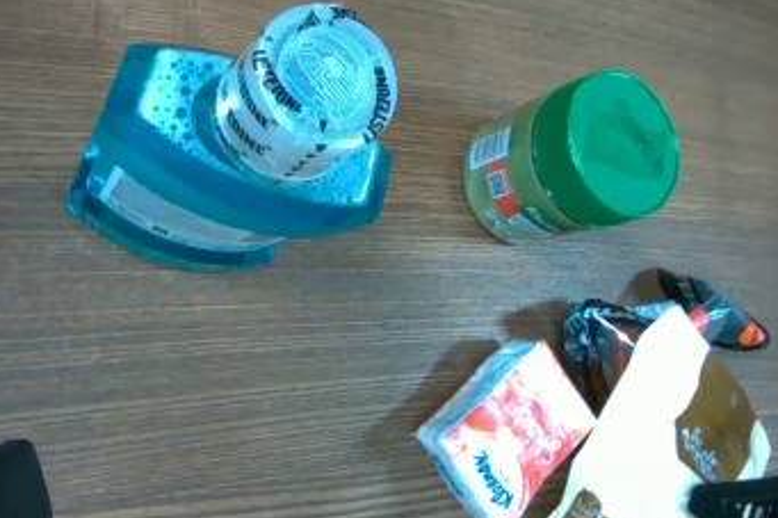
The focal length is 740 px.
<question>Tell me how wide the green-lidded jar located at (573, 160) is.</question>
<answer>The green-lidded jar located at (573, 160): about 6.0 cm.</answer>
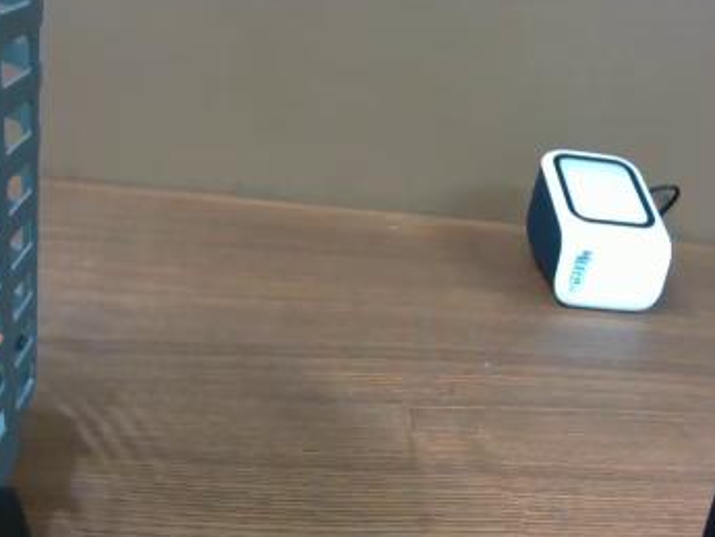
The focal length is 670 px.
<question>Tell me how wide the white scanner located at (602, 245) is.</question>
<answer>The white scanner located at (602, 245): about 11.6 cm.</answer>
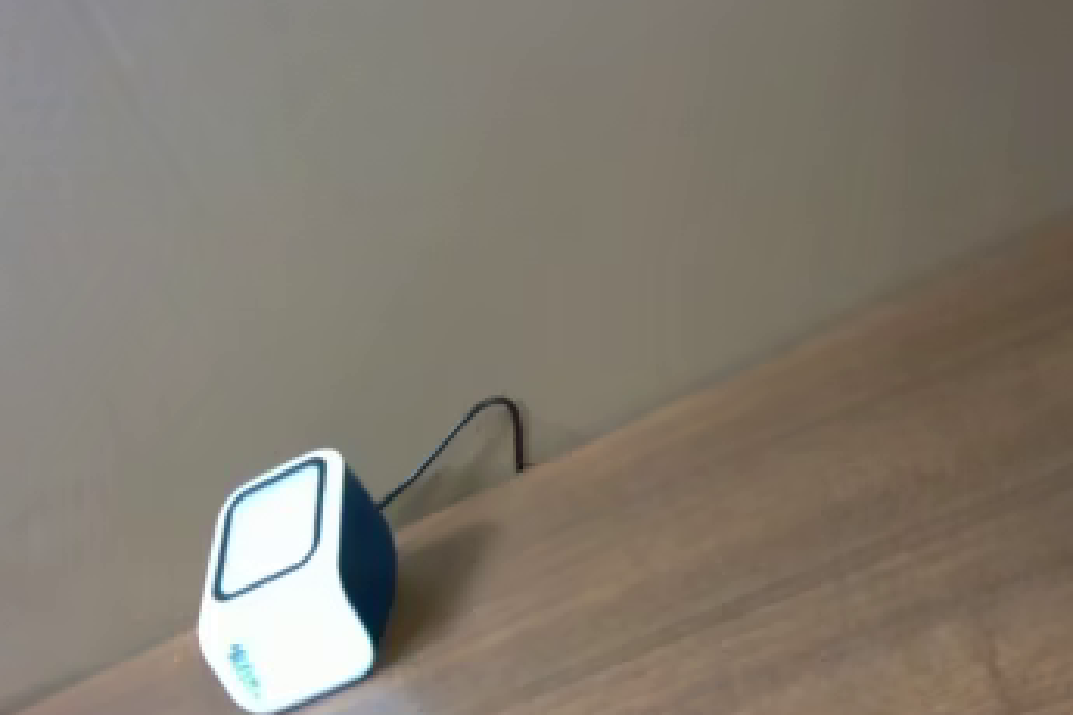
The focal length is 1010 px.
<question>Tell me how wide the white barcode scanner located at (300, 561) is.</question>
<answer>The white barcode scanner located at (300, 561): about 11.5 cm.</answer>
